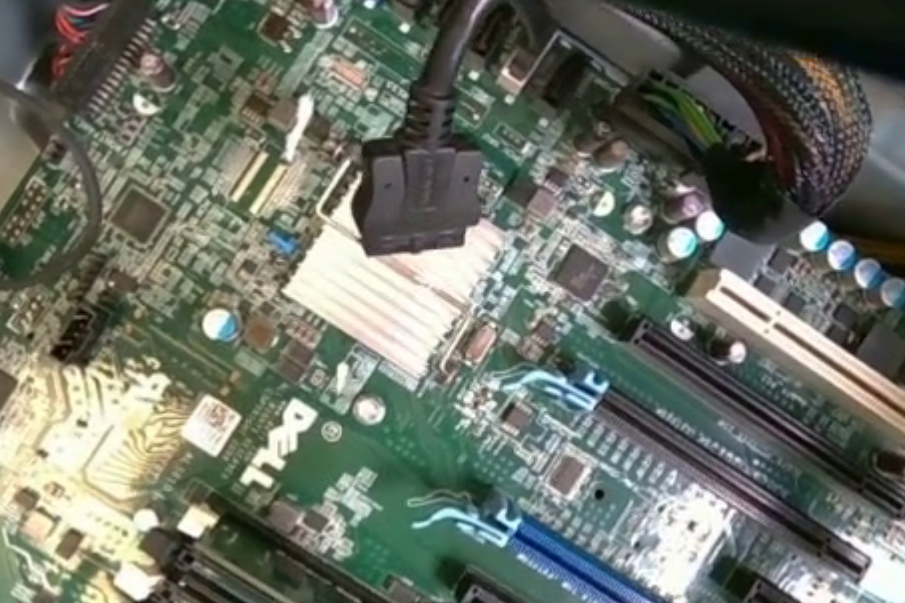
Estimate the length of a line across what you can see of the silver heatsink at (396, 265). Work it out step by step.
True size ~ 4.3 cm
Opposite edges: (327, 219), (467, 312)
Size in the image = sqrt((467 - 327)**2 + (312 - 219)**2) = 168 px
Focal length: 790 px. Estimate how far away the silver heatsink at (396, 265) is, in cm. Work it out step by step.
Distance from the camera = focal length * true size / size in the image = 790 * 4.3 / 168 = 20.2 cm
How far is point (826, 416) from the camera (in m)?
0.219
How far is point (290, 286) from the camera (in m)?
0.203
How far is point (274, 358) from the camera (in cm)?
20.9
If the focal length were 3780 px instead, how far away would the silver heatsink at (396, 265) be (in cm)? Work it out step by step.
Distance from the camera = focal length * true size / size in the image = 3780 * 4.3 / 168 = 96.8 cm
